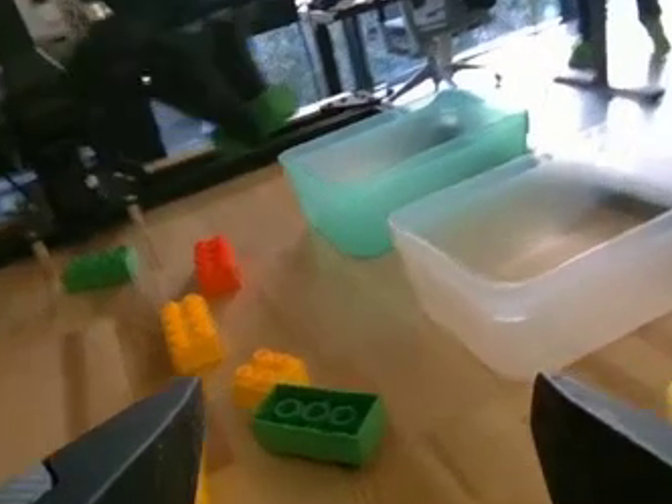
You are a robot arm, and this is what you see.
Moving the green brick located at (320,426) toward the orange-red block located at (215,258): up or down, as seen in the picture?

up

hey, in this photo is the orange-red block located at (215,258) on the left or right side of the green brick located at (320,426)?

left

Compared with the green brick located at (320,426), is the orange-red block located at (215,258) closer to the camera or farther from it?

farther

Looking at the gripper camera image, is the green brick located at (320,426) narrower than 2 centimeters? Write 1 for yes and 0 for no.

0

